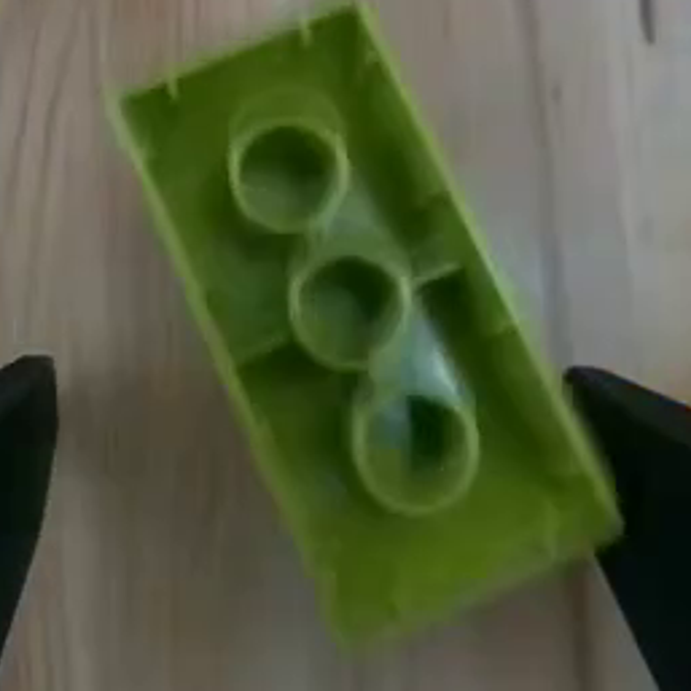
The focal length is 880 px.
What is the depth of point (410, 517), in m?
0.092
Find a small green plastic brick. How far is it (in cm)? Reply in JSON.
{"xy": [428, 461], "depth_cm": 9.2}
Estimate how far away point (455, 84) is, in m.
0.121
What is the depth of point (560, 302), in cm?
11.5
